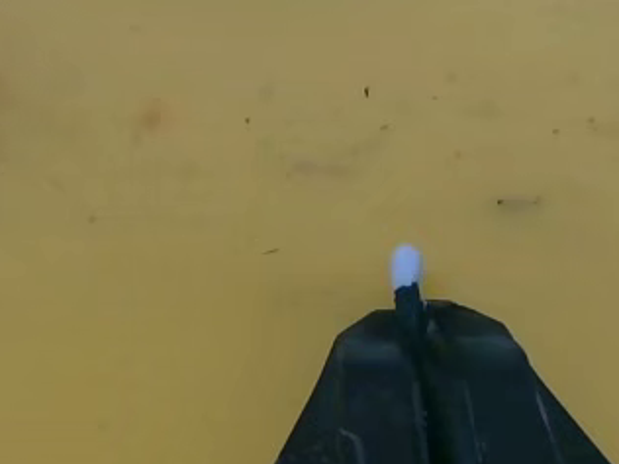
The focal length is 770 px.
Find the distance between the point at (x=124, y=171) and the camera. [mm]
124

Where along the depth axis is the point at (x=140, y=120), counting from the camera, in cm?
13

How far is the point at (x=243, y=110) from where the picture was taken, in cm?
13

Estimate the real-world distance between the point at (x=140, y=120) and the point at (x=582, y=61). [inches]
3

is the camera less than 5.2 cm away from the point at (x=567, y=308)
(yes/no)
No

